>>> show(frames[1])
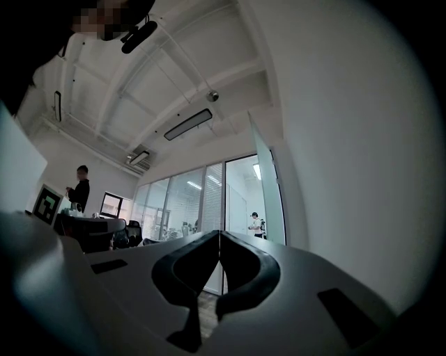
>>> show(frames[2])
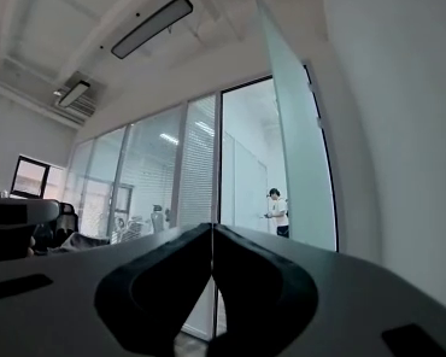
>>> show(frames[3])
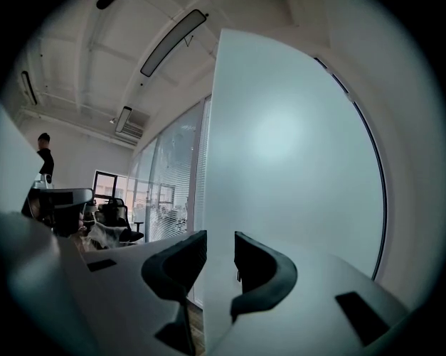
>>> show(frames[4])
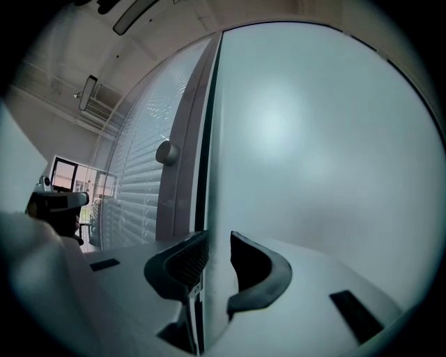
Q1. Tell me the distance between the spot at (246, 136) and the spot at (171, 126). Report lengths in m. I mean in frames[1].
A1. Estimated: 2.22 meters.

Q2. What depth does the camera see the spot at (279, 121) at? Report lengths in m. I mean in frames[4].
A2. The spot at (279, 121) sits about 0.15 meters away.

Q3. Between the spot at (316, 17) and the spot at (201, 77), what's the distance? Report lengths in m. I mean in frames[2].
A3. About 1.45 meters apart.

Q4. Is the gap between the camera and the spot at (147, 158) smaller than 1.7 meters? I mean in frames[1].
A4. nope

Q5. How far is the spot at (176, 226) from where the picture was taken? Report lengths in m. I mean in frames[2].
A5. Maybe 1.70 meters.

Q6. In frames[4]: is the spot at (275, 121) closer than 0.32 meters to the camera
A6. yep

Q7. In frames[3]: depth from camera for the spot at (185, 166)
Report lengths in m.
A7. 1.09 meters.

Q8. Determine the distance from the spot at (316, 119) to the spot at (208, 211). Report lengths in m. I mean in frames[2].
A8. Roughly 1.13 meters.

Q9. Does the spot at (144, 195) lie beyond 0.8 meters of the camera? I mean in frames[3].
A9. yep

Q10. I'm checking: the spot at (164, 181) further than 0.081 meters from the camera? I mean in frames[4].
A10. yep

